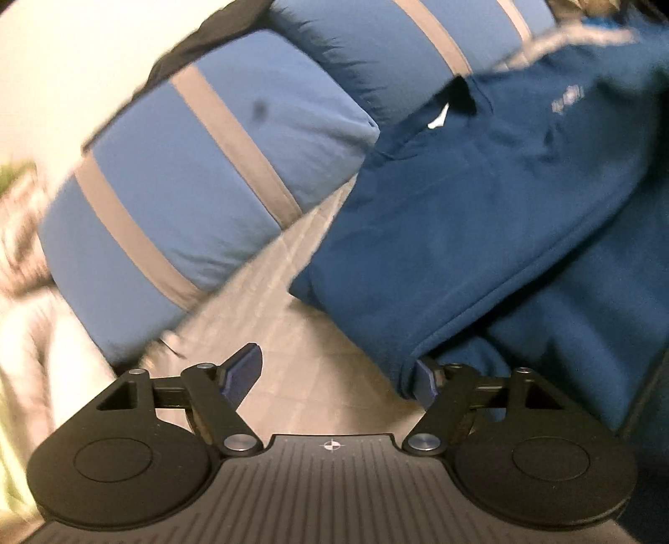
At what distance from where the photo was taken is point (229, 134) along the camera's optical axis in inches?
14.50

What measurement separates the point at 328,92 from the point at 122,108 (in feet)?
1.12

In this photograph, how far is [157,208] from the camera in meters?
0.36

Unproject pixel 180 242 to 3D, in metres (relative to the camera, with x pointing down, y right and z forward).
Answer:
(-0.046, -0.207, 0.384)

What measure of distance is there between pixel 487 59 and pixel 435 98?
17.8 centimetres

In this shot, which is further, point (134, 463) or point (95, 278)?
point (95, 278)

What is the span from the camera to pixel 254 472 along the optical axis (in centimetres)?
5.0

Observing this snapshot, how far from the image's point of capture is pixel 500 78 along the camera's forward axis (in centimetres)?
34.4

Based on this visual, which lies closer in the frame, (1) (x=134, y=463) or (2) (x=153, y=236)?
(1) (x=134, y=463)

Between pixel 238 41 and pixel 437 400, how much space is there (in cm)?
52.7

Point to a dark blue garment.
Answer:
[481,218]

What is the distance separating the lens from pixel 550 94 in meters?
0.26

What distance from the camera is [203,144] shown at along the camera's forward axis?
0.36m

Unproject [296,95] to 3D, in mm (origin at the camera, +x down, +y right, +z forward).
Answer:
(-254, -50, 377)

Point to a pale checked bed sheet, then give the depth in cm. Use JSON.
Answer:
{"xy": [301, 335], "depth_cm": 28.3}

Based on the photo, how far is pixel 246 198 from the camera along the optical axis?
1.302 ft

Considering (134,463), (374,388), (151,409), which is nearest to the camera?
(134,463)

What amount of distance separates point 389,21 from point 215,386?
20.52 inches

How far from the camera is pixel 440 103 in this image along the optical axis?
367 millimetres
